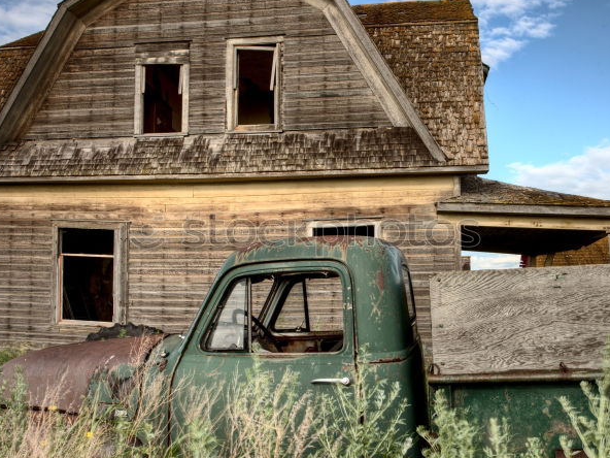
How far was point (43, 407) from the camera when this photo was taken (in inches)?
135

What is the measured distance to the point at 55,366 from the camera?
3786 mm

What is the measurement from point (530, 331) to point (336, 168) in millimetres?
6651

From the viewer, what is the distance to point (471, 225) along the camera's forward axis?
920cm

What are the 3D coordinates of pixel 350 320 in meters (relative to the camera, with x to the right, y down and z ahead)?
(0.25, 0.49, 3.01)

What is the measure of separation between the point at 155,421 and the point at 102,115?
28.3 feet

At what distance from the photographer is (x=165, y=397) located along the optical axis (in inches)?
124

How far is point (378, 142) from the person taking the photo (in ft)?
31.0

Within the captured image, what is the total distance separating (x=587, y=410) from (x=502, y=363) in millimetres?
434

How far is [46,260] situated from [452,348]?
930 cm

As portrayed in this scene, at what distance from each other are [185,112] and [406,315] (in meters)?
8.34

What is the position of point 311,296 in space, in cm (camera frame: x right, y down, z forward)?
(11, 111, 927)

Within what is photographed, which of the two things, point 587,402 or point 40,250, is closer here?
point 587,402

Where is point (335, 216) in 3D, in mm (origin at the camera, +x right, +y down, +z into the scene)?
(518, -219, 9574)

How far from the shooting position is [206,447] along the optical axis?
98.2 inches

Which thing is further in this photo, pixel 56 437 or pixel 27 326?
pixel 27 326

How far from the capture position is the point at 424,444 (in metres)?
3.00

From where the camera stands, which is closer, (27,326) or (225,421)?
(225,421)

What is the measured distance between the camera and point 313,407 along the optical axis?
2931mm

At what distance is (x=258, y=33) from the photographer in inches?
411

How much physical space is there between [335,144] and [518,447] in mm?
7357
